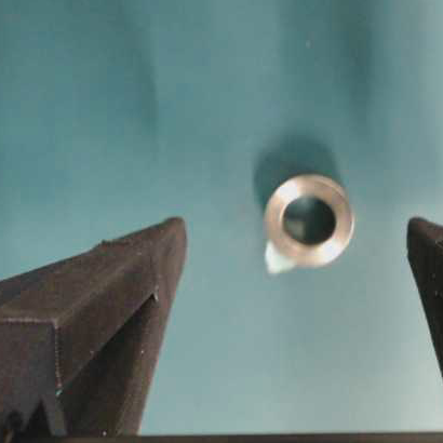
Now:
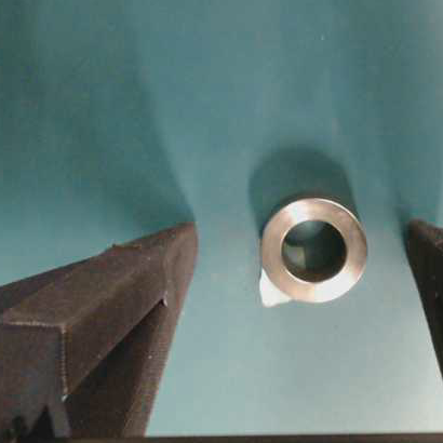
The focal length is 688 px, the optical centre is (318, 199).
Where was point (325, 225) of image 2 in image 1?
[318, 200]
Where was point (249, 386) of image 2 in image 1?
[259, 341]
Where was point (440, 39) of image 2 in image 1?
[408, 37]
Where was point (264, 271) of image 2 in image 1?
[268, 241]
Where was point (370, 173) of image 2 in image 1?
[354, 153]
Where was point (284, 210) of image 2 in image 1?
[283, 189]
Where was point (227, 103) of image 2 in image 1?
[232, 98]
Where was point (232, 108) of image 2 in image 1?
[236, 102]
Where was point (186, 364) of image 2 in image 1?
[204, 323]
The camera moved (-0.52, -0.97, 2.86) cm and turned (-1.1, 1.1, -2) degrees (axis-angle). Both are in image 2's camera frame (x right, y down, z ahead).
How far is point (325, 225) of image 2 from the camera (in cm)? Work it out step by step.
In image 1: (318, 200)
Lens distortion: small
Without the rotation = (318, 200) rotated by (1.1, -1.1, 2) degrees = (305, 187)
Disparity in y = 187 - 225 = -38 px
Pixels from centre = 187 - 199 = -12 px
Depth = (focal length × move down - pixels from centre × move ahead) / disparity = (688 × (-0.97) - (-12) × 2.86) / (-38) = (-667.36 - (-34.32)) / (-38) = -633.04 / (-38) = 16.7 cm
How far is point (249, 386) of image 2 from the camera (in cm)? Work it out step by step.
In image 1: (259, 341)
Lens distortion: small
Without the rotation = (259, 341) rotated by (1.1, -1.1, 2) degrees = (241, 325)
Disparity in y = 325 - 386 = -61 px
Pixels from centre = 325 - 199 = 126 px
Depth = (focal length × move down - pixels from centre × move ahead) / disparity = (688 × (-0.97) - 126 × 2.86) / (-61) = (-667.36 - 360.36) / (-61) = -1027.72 / (-61) = 16.8 cm
